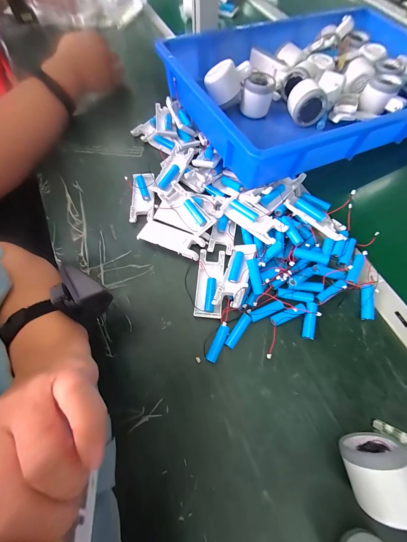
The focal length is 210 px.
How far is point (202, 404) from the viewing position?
0.863 feet

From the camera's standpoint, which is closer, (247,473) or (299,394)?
(247,473)

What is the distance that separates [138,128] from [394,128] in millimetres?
459

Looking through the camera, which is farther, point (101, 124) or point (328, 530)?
point (101, 124)

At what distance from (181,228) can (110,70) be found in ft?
1.376

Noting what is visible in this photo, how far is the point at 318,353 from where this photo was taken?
0.284 m

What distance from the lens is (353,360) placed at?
27.9cm

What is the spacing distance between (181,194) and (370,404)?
0.396 meters

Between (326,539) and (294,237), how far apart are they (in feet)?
1.116

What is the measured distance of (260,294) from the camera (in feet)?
0.960

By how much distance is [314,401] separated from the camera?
0.263 metres

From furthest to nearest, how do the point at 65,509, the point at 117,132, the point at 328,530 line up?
the point at 117,132 > the point at 328,530 > the point at 65,509

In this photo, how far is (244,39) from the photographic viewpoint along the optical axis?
435 mm

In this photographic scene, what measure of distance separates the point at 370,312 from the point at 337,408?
134mm

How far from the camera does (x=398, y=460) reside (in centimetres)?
19.6

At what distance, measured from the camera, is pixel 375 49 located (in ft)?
1.463

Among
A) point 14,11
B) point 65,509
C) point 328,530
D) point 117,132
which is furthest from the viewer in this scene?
point 14,11

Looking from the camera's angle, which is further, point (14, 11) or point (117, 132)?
point (14, 11)

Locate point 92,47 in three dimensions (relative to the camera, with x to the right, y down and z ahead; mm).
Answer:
(-223, -450, 420)

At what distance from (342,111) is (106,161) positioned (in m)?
0.469

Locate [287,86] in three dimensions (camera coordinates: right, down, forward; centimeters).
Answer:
(17.0, -37.4, 42.3)

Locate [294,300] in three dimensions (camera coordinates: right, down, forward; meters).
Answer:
(0.134, 0.043, 0.305)

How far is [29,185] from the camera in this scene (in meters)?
0.494
